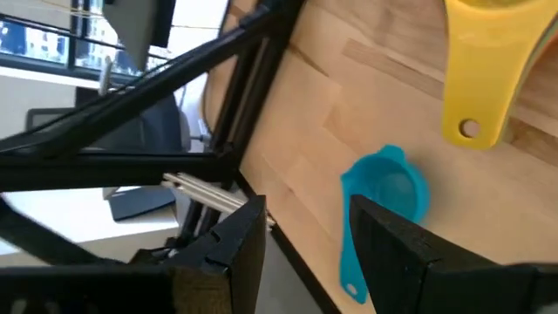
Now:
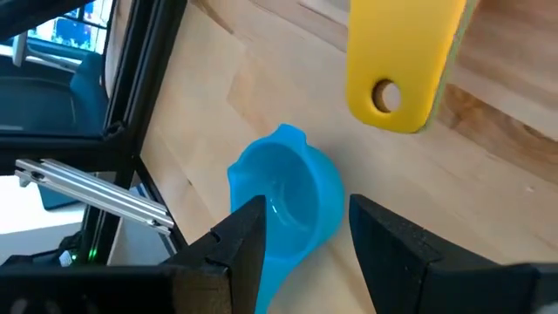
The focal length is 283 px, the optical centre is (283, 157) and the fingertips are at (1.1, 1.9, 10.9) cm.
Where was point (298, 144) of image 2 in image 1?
[400, 158]
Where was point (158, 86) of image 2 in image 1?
[257, 118]
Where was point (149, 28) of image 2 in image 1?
[252, 76]
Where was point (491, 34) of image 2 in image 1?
[538, 84]
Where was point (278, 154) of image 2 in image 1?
[381, 165]
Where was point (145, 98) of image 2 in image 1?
[248, 126]
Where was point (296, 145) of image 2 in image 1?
[399, 159]
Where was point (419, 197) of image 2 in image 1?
[490, 193]
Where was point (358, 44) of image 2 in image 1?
[452, 96]
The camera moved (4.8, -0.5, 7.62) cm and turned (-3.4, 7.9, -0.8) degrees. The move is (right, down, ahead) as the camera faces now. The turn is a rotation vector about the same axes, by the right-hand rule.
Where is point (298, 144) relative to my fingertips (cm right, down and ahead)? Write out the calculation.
Match in image 1: (400, 158)
Lens distortion: small
Corrected for the turn = (400, 158) rotated by (3.4, -7.9, 0.8) degrees = (357, 143)
Disparity in x = 357 − 298 = 59 px
Pixels from centre = 357 − 283 = 74 px
Depth = (focal length × move right − pixels from centre × move ahead) / disparity = (283 × 4.8 − 74 × 7.62) / 59 = (1358.4 − 563.88) / 59 = 794.52 / 59 = 13.5 cm
Right of the camera = (x − centre x) × depth / focal length = (298 − 283) × 13.5 / 283 = 0.7 cm
Down from the camera = (y − centre y) × depth / focal length = (144 − 157) × 13.5 / 283 = -0.6 cm
Offset = (right, down, depth) − fingertips = (0.7, -0.6, 13.5) − (1.1, 1.9, 10.9) = (-0.4, -2.5, 2.6) cm
Is that point where the fingertips would close? no
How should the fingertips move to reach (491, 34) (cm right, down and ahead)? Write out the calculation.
Match in image 1: (538, 84)
Lens distortion: small
Corrected for the turn = (538, 84) rotated by (3.4, -7.9, 0.8) degrees = (479, 77)
Disparity in y = 77 − 34 = 43 px
Pixels from centre = 77 − 157 = -80 px
Depth = (focal length × move down − pixels from centre × move ahead) / disparity = (283 × (-0.5) − (-80) × 7.62) / 43 = (-141.5 − (-609.6)) / 43 = 468.1 / 43 = 10.9 cm
Right of the camera = (x − centre x) × depth / focal length = (491 − 283) × 10.9 / 283 = 8.0 cm
Down from the camera = (y − centre y) × depth / focal length = (34 − 157) × 10.9 / 283 = -4.7 cm
Offset = (right, down, depth) − fingertips = (8.0, -4.7, 10.9) − (1.1, 1.9, 10.9) = (6.9, -6.6, 0.0) cm
Is that point where the fingertips would close? no
